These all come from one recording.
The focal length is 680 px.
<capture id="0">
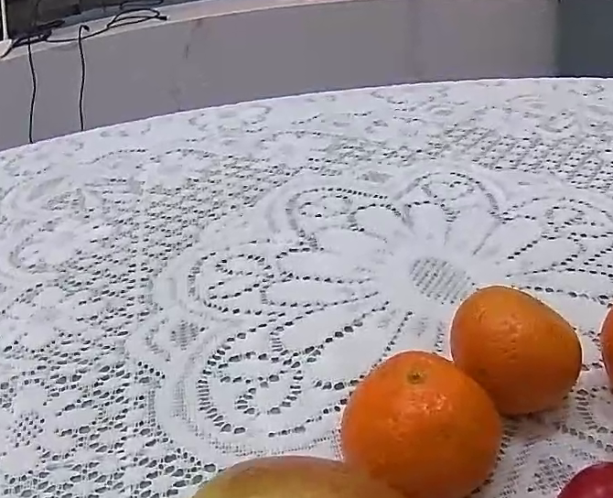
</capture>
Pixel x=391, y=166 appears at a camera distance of 15.9 in.
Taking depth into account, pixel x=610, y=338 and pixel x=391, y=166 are 8.3 in apart.
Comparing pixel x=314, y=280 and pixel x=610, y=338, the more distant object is pixel x=314, y=280.
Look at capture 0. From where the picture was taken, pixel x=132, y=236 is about 14.1 in away.
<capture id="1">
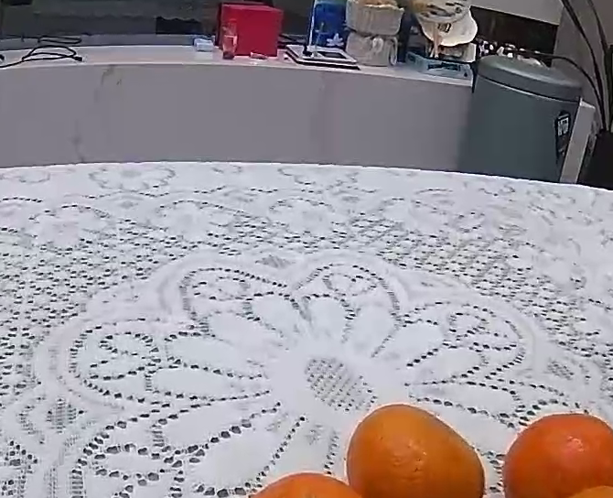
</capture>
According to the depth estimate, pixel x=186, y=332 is 11.9 in from the camera.
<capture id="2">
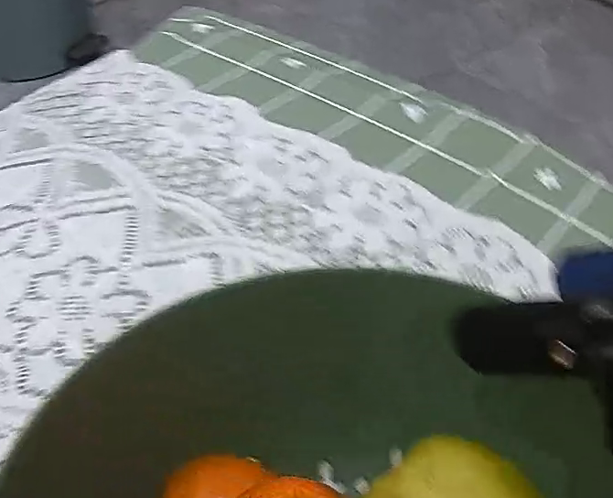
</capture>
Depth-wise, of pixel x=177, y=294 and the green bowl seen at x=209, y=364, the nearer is the green bowl seen at x=209, y=364.
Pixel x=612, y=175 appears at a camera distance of 45.1 in.
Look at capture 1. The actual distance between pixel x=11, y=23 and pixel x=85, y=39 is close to 8.1 in.
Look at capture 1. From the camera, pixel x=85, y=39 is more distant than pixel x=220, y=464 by 55.6 in.
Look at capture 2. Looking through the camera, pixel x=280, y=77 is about 18.6 in away.
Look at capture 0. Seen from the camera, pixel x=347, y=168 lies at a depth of 15.9 in.
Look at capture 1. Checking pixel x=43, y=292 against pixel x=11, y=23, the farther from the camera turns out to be pixel x=11, y=23.
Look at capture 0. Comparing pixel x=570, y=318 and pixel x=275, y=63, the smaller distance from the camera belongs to pixel x=570, y=318.
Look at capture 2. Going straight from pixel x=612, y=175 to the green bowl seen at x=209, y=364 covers 43.8 in.
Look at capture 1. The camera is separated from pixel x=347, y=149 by 65.2 in.
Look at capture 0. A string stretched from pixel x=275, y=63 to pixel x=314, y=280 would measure 51.8 in.
